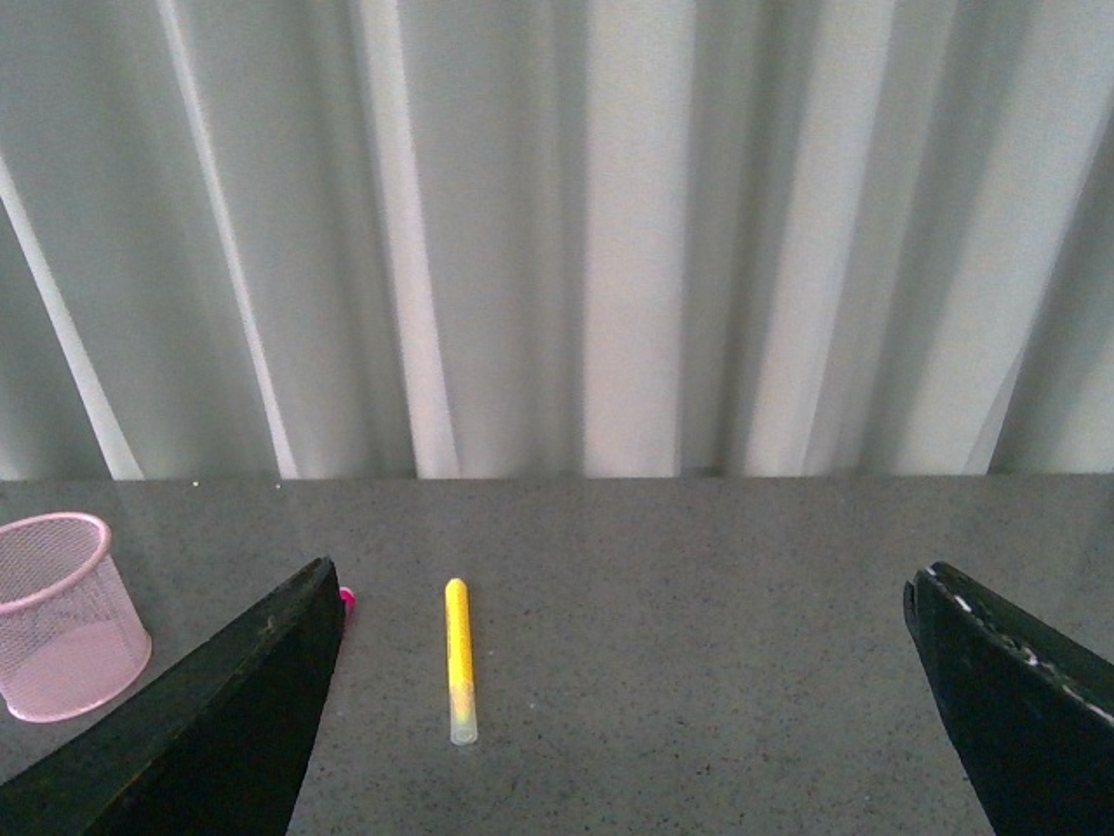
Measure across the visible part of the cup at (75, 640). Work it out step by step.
Physical size ≈ 12.5 cm
Endpoints: (75, 512), (75, 716)
Apparent size = 716 − 512 = 204 px
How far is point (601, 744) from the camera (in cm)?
40.3
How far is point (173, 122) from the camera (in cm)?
54.5
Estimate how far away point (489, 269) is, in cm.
58.8
